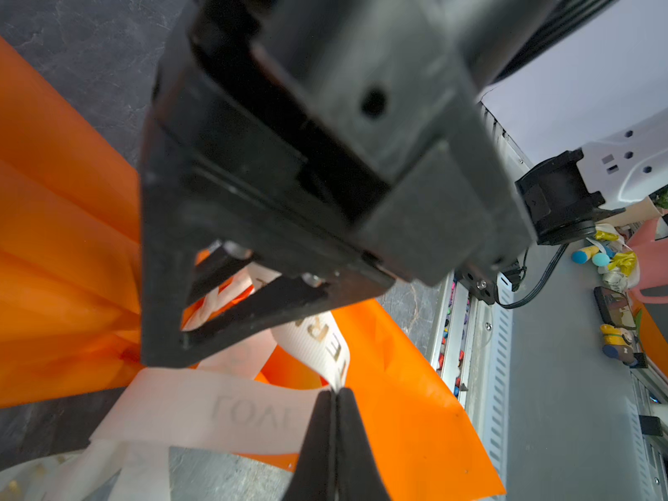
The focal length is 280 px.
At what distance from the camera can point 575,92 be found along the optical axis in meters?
0.52

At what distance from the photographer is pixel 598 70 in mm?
488

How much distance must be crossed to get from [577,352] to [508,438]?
249 millimetres

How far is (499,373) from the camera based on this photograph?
0.35 meters

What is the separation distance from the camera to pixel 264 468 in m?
0.19

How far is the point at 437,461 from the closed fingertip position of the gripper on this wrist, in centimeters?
8.8

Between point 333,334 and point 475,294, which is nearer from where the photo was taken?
point 333,334

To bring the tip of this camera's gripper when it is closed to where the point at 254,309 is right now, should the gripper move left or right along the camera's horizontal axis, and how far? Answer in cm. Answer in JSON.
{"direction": "left", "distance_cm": 2.2}

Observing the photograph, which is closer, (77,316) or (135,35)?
(77,316)

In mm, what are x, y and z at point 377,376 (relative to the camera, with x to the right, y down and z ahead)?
(25, 69, 167)

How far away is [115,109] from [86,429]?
0.19m

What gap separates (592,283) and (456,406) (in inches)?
24.52

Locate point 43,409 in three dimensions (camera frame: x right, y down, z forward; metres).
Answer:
(-0.148, 0.076, 0.142)

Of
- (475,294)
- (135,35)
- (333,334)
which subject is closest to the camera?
(333,334)

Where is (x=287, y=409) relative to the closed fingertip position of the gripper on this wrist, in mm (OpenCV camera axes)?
(-16, 8, 15)

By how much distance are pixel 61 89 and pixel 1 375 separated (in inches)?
6.99

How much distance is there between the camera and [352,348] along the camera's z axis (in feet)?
0.56

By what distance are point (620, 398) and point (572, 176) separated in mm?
451

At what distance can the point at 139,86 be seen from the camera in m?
0.22

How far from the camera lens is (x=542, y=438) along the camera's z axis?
35.5 centimetres

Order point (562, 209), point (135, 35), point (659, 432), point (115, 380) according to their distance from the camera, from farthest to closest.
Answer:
point (659, 432)
point (562, 209)
point (135, 35)
point (115, 380)

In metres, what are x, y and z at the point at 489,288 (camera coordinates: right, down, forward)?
(0.202, 0.046, 0.371)

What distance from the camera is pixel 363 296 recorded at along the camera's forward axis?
7.9 cm

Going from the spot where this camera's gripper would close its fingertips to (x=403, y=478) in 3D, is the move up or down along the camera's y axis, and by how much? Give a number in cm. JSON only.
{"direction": "down", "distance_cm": 4.8}

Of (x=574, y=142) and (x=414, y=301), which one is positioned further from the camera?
(x=574, y=142)

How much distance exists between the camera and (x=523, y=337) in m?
0.40

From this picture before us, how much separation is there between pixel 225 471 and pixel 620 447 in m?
0.60
